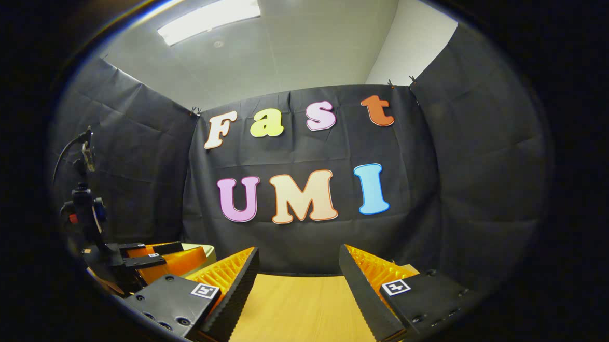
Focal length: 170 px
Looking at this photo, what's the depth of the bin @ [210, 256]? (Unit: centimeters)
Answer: 41.2 centimeters.
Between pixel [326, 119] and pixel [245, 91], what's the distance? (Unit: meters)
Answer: 1.791 meters.
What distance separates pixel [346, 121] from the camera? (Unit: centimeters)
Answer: 102.3 centimeters.
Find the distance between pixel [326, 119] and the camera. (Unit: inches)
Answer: 41.2 inches.
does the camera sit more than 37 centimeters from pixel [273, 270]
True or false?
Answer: True.
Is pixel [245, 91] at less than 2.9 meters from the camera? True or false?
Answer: True.
